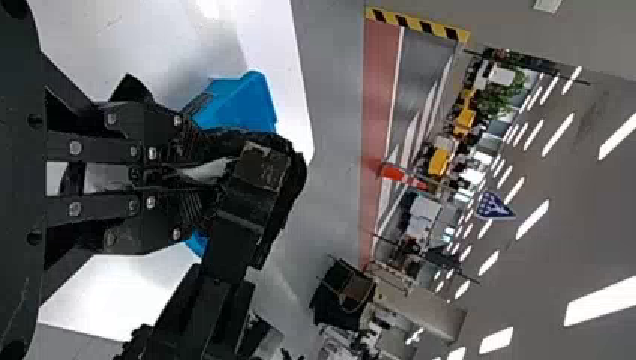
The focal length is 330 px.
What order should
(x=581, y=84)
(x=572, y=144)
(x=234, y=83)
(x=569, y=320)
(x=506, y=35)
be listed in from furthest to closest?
(x=581, y=84) → (x=572, y=144) → (x=569, y=320) → (x=506, y=35) → (x=234, y=83)

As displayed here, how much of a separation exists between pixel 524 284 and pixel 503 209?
3.600 ft

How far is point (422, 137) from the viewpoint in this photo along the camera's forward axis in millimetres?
7646

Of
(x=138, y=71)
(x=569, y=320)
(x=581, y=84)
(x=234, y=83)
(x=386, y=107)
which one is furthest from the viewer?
(x=581, y=84)

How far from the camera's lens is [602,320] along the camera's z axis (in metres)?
2.782

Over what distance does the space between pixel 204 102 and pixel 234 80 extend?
0.057 meters

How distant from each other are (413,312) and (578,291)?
12.803ft

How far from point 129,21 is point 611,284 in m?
3.970

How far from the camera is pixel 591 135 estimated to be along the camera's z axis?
15.860 ft

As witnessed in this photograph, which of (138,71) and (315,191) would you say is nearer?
(138,71)

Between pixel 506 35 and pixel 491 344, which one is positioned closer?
pixel 506 35

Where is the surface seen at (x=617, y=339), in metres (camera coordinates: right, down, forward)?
(2.346, 1.266, 2.536)

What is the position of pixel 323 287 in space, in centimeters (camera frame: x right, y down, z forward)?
(7.0, 154.9, 462.5)

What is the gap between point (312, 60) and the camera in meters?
2.206

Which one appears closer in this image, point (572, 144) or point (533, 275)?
point (533, 275)

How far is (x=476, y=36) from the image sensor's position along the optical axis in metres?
2.208

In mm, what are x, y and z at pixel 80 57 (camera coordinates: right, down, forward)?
(-244, -124, 329)

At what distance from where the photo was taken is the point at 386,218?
7.791 metres

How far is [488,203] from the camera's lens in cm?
498.6

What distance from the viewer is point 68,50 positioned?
31.9 cm

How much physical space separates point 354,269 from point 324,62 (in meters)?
3.286

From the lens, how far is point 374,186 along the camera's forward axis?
541.0cm

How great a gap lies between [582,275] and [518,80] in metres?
7.973
